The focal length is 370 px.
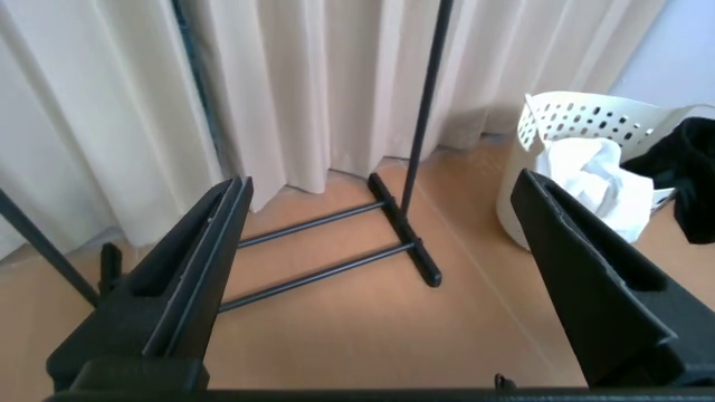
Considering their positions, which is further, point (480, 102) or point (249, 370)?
point (480, 102)

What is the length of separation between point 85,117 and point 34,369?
0.55 metres

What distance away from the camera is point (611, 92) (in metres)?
1.34

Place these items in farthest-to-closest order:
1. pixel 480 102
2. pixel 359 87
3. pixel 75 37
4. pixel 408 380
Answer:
pixel 480 102
pixel 359 87
pixel 408 380
pixel 75 37

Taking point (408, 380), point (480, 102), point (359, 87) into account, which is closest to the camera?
point (408, 380)

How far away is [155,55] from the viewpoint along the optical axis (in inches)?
26.79

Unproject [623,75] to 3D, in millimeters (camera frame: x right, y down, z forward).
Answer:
(962, -447, 1292)

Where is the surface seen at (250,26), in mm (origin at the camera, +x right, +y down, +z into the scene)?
(-209, -351, 732)

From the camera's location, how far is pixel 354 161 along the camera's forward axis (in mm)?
1123

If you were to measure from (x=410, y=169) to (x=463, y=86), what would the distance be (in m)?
0.40

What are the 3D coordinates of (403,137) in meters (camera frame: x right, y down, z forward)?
(0.157, -0.200, 1.167)

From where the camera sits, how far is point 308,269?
0.96m

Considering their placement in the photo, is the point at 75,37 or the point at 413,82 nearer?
the point at 75,37

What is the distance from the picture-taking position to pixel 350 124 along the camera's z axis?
1.03 metres

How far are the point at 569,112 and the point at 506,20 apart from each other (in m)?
0.32

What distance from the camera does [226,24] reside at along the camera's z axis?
0.68 metres

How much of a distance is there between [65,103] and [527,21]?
1.11m

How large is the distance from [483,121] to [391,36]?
482 mm

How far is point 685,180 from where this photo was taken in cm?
73.8

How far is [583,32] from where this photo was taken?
111.0 cm

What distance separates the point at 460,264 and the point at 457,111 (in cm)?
49.5

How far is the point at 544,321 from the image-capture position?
886 millimetres

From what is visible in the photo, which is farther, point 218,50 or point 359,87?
point 359,87
